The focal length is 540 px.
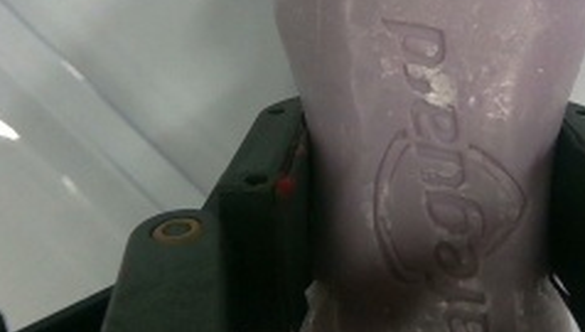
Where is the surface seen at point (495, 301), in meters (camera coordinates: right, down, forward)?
(0.030, 0.020, 0.077)

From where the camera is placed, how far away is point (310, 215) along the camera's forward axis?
0.290 ft

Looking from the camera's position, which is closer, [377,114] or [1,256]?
[377,114]

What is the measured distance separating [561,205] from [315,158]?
0.132 feet

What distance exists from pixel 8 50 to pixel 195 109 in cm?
4.5

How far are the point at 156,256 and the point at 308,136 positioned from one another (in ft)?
0.105

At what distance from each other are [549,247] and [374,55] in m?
0.042

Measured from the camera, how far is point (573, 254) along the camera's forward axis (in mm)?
77

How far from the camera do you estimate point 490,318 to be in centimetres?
7.7

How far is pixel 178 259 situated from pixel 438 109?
0.133 feet

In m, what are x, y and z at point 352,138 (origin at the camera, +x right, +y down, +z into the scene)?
(0.009, -0.004, 0.080)

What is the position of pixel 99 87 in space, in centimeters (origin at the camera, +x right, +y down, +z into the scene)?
(-4.4, -1.9, 13.3)

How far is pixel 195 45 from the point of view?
5.00 inches

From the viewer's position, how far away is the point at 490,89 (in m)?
0.074

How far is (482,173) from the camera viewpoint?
2.99 inches

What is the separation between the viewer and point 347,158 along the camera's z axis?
0.081 metres

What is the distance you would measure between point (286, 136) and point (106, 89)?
0.064m

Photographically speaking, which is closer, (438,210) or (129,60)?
(438,210)

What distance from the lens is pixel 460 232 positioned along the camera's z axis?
7.7 centimetres

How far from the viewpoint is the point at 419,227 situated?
78 millimetres

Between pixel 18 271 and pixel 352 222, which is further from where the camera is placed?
pixel 18 271
